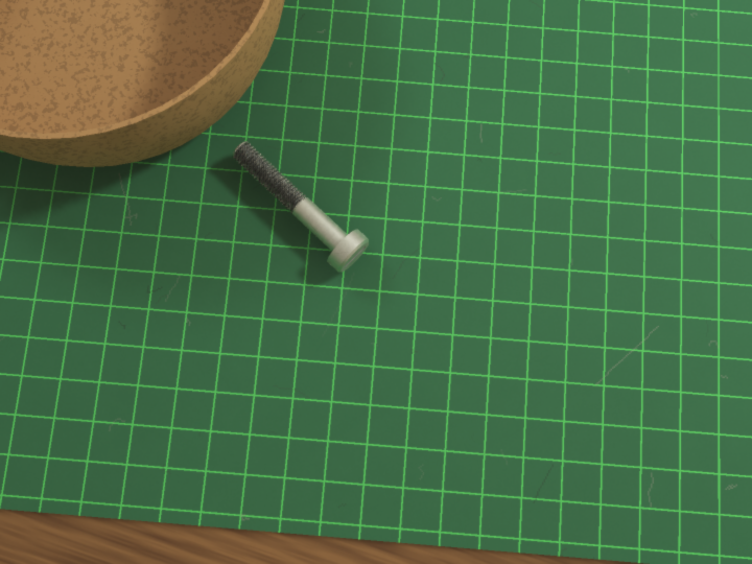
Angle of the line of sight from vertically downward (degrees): 12
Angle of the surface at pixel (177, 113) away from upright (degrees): 1
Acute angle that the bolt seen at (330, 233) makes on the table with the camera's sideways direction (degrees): 44
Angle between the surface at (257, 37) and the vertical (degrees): 1
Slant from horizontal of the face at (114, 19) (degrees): 0
